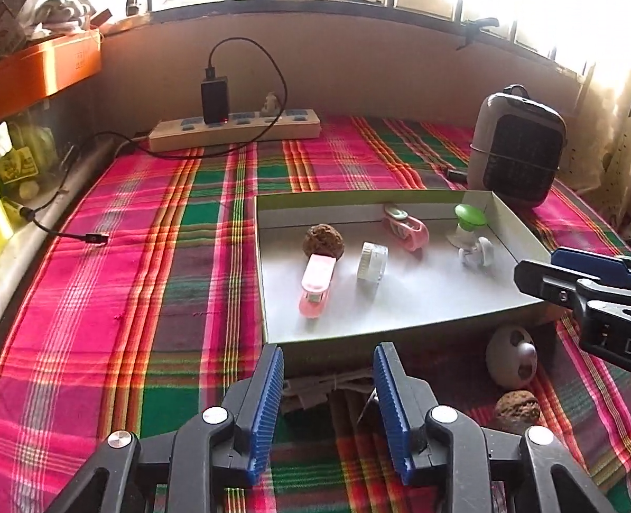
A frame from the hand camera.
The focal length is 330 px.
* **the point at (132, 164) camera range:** 40.4 centimeters
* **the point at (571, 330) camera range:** 21.4 centimeters
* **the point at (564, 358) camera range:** 19.3 centimeters
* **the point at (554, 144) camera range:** 29.2 centimeters
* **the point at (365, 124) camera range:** 53.9 centimeters
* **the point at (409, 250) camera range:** 27.3 centimeters
